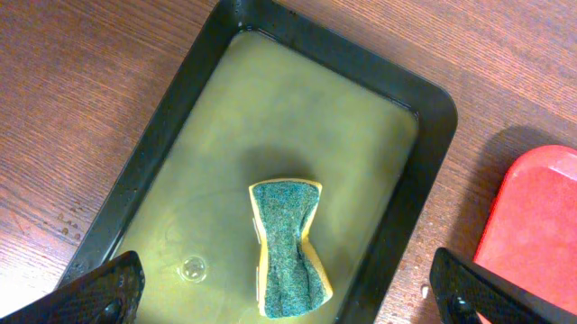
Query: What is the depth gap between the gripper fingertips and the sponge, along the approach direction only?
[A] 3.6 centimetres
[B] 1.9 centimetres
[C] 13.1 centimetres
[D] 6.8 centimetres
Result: D
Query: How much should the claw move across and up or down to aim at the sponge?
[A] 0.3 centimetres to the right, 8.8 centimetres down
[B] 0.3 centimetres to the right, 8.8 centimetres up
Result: A
